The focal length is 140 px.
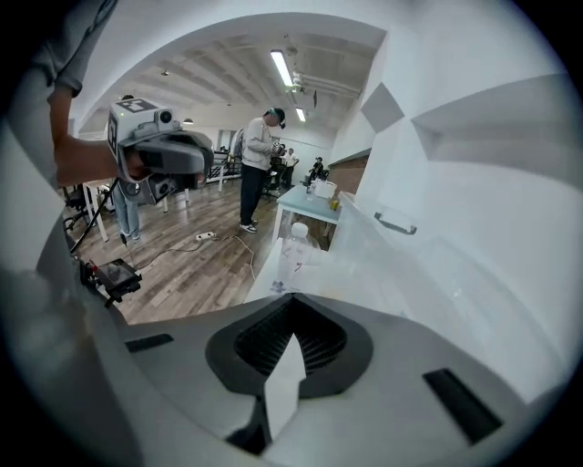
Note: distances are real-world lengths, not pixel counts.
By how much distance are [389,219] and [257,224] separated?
6.870 feet

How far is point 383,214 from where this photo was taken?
0.37 metres

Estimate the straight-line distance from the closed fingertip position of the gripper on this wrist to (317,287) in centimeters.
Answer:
34.5

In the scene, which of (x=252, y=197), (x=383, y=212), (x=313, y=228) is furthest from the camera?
(x=313, y=228)

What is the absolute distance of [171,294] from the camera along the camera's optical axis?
0.87 meters

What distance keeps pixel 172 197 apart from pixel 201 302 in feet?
8.52

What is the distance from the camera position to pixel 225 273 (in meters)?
1.26

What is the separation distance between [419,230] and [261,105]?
19.804 feet

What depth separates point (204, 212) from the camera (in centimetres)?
215.1

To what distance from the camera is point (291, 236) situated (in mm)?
346

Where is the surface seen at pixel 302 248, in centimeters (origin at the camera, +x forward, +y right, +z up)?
(34.1, 2.8, -4.2)

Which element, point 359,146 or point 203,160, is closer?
point 203,160

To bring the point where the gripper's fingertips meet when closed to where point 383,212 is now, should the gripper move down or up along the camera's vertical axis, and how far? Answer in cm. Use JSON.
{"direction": "up", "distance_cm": 11.4}

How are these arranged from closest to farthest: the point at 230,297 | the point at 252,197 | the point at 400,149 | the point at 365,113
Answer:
the point at 400,149
the point at 365,113
the point at 230,297
the point at 252,197

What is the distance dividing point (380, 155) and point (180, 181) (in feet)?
3.07

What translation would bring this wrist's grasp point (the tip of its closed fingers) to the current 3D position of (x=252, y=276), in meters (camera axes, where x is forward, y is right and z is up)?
(1.217, -0.388, -0.403)

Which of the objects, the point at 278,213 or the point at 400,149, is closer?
the point at 400,149

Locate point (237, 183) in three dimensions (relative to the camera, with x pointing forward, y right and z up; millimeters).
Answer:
(4325, -1846, 1633)

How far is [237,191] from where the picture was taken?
3.54 m

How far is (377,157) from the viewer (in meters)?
0.70

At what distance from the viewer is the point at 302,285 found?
411 millimetres

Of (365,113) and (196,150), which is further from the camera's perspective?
(365,113)

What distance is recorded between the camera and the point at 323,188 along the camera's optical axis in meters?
1.71

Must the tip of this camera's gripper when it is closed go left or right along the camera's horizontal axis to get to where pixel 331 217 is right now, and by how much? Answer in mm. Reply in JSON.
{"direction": "right", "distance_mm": 363}

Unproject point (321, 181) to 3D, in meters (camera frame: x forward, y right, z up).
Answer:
(1.710, 0.385, 0.667)

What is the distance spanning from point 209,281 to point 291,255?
45.41 inches

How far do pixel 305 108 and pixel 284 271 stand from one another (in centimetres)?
464.5
